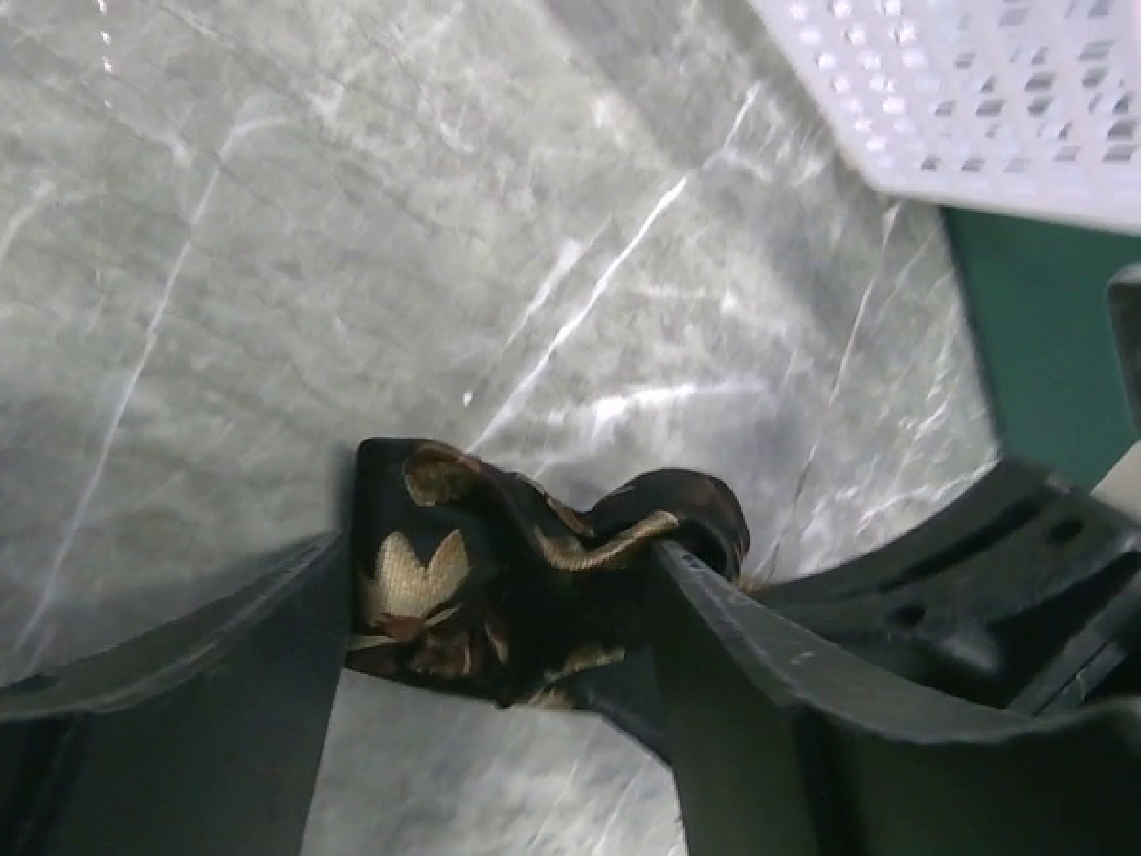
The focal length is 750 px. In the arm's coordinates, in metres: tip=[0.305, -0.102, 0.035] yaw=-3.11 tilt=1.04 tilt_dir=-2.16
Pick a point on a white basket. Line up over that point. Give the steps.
White basket: at (990, 104)
Going straight down, the gripper lands at: (473, 547)
Error right in the picture ≈ 0.126 m
Error up in the picture ≈ 0.107 m
Picture right, in the arm's axes = (cos(yaw), sin(yaw)) = (cos(-3.11), sin(-3.11)) = (-1.000, -0.032)
Picture up, in the arm's axes = (-sin(yaw), cos(yaw)) = (0.032, -1.000)
Move = error right * picture right + error up * picture up = 0.126 * (-1.000, -0.032) + 0.107 * (0.032, -1.000) = (-0.123, -0.111) m
Target = tip + move = (0.305, -0.102) + (-0.123, -0.111) = (0.182, -0.213) m
Distance to move = sqrt((-0.123)^2 + (-0.111)^2) = 0.166 m
Lined up to begin with (within 0.02 m)? 0.166 >= 0.02, so no
